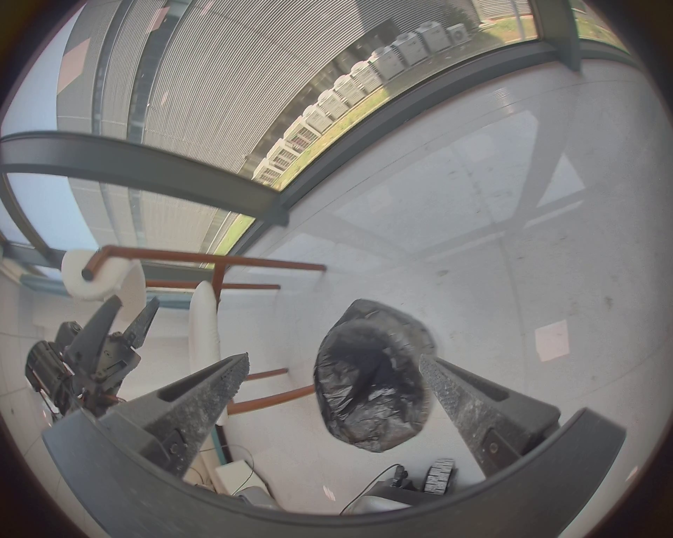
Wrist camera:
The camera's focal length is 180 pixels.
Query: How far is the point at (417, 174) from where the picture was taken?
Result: 489 millimeters
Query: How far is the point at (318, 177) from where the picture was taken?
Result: 770 millimeters
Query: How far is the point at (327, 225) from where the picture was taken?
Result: 724 millimeters
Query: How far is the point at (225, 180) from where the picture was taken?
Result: 633 millimeters
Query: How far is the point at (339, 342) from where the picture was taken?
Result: 335 millimeters
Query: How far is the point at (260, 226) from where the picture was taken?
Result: 1081 millimeters
